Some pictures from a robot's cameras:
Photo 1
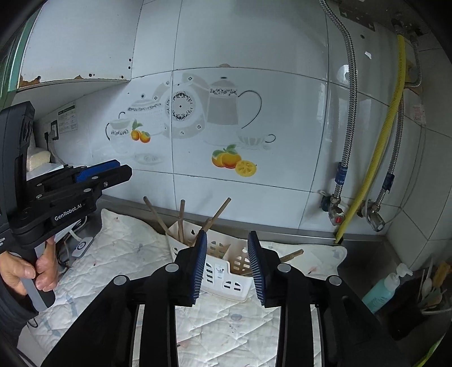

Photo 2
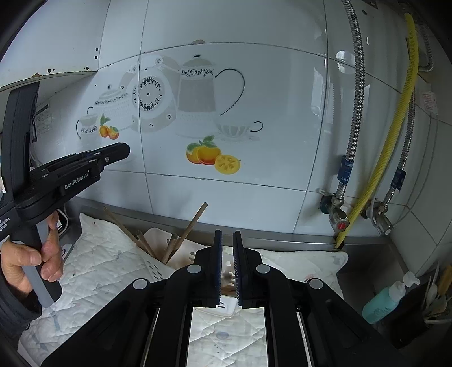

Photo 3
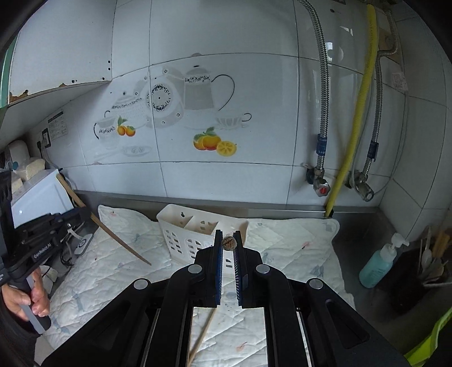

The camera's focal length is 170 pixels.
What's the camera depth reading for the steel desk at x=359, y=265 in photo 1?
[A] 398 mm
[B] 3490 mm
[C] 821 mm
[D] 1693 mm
[A]
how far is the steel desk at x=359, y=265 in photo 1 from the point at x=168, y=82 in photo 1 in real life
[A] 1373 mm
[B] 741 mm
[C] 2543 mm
[B]
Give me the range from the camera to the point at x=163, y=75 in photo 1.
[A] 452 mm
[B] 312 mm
[B]
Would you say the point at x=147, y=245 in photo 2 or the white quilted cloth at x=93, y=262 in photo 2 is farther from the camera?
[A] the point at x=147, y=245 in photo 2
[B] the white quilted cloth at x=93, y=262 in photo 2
[B]
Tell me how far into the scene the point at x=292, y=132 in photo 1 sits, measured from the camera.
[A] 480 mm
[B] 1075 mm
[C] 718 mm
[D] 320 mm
[D]
